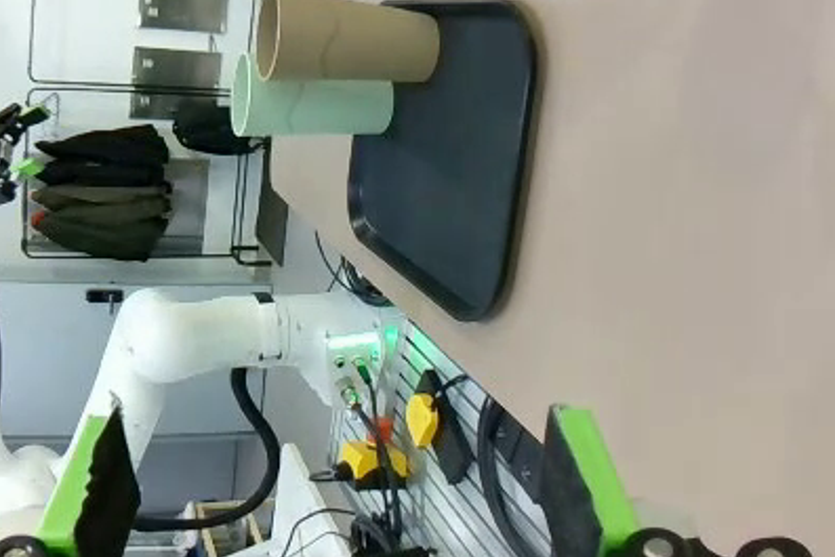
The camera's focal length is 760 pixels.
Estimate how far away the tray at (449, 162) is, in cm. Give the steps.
Actual size ≈ 26.4 cm
Opposite edges: (421, 291), (462, 0)
Size in the image = √((462 - 421)² + (291 - 0)²) = 294 px
Depth = focal length · actual size / size in the image = 760 · 26.4 / 294 = 68.2 cm
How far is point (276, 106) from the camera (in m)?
0.74
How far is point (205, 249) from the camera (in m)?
4.74
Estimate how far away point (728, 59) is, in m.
0.36
